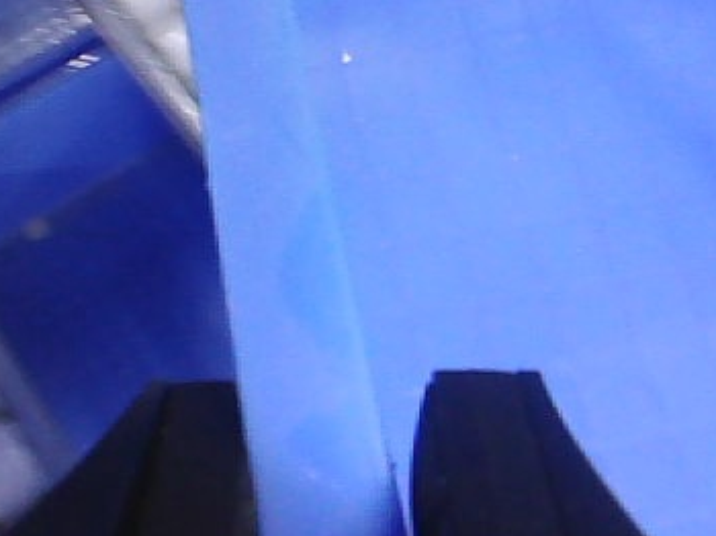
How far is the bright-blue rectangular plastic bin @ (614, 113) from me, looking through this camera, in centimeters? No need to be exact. 31 centimeters
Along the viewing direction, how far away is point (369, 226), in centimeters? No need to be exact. 29 centimeters
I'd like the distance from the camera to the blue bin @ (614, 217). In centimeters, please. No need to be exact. 30 centimeters
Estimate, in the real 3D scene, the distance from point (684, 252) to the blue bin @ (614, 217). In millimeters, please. 22 millimeters
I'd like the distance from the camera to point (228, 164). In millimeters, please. 106 millimeters
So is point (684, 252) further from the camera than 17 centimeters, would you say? yes
